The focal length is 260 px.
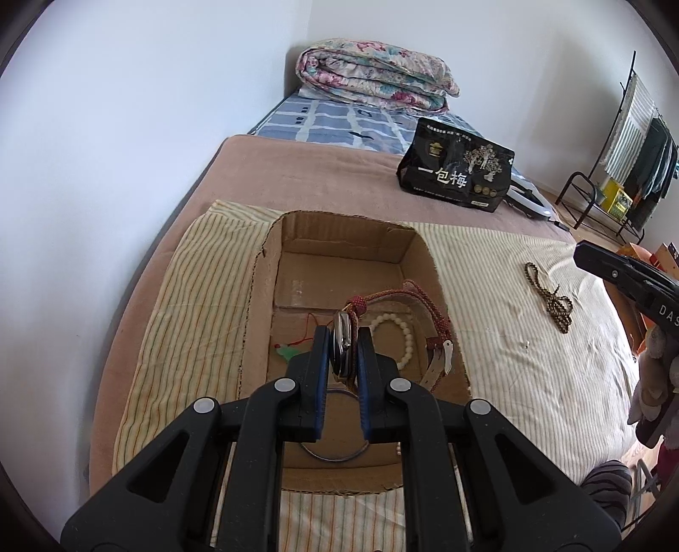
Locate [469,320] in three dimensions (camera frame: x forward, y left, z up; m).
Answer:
(0.300, -0.165, -0.067)

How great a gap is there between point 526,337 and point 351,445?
282 millimetres

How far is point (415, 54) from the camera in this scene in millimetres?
830

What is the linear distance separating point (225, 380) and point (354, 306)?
0.171m

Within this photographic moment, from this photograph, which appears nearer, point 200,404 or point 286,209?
point 200,404

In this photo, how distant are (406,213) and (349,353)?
370 mm

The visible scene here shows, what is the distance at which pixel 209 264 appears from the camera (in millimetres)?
290

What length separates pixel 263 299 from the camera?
0.237 m

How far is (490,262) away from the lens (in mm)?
385

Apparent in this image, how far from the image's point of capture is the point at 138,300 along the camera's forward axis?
241 millimetres

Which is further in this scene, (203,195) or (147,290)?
(203,195)

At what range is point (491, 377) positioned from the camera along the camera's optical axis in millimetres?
250

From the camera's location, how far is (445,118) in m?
1.208

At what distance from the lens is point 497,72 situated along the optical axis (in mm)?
1123

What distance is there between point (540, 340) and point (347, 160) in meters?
0.501

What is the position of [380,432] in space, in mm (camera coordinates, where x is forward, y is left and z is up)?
(64, -12, -47)

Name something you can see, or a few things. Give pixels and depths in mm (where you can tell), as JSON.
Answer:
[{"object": "white bead bracelet", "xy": [401, 336]}, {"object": "clothes rack", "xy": [628, 139]}, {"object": "open cardboard box", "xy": [348, 229], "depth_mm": 300}, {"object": "dark ring bangle", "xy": [335, 454]}, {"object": "red-strapped watch", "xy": [429, 309]}]

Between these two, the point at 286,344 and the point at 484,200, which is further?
the point at 484,200
